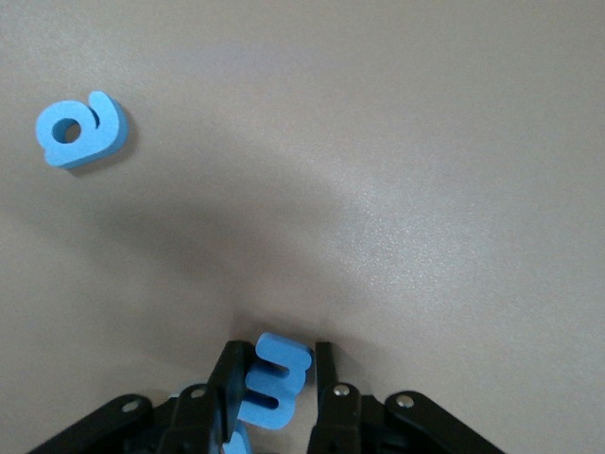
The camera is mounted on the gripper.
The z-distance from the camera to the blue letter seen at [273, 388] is 5.6in.
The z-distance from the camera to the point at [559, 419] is 6.3in.
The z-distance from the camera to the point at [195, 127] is 5.9in.
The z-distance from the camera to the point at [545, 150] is 6.1in.
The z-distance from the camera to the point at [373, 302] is 6.1in.
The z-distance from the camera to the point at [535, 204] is 6.1in.
